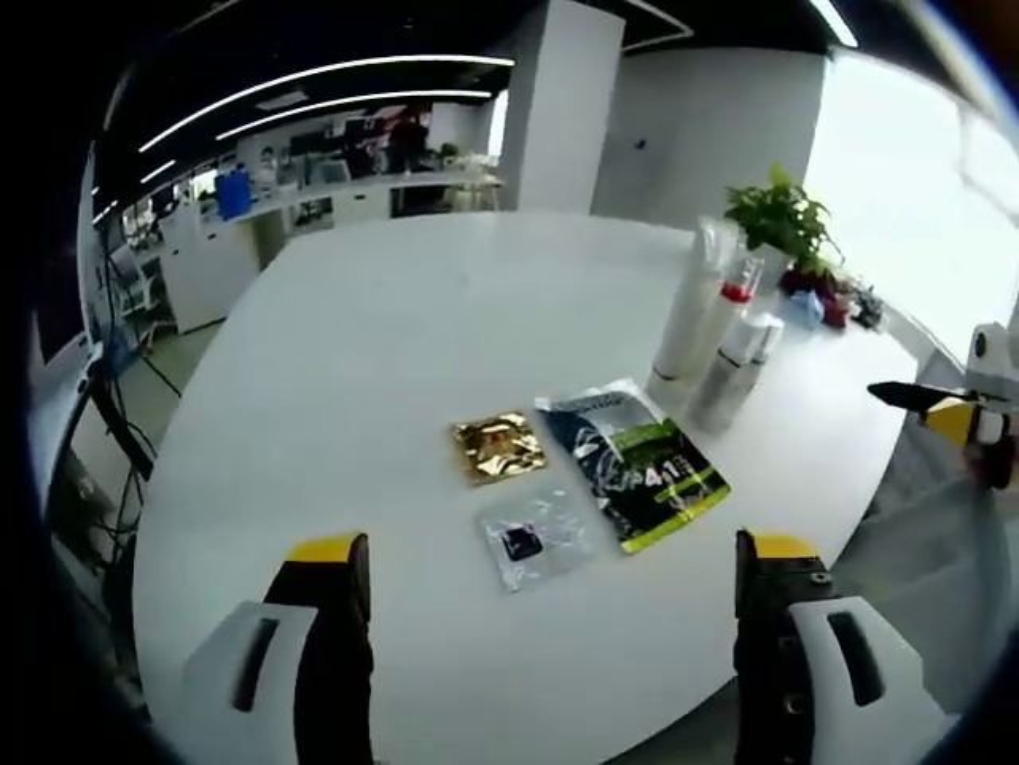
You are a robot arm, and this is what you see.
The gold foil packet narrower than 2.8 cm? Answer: no
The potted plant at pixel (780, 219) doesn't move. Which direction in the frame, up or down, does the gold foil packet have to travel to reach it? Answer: up
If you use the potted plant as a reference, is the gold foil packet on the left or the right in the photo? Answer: left
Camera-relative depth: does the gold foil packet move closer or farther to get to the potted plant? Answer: farther
